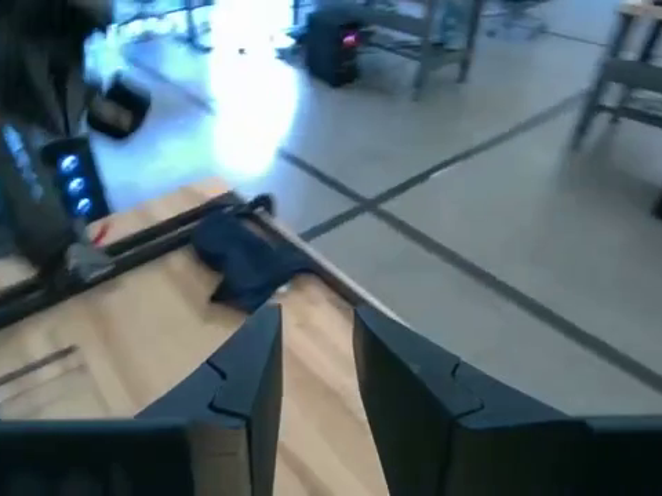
Comparing the spot at (126, 32) and the dark blue cloth at (247, 262), the more distant object is the spot at (126, 32).
The spot at (379, 185) sits 274 centimeters from the camera.
The spot at (379, 185) and the dark blue cloth at (247, 262) are 203 centimeters apart.
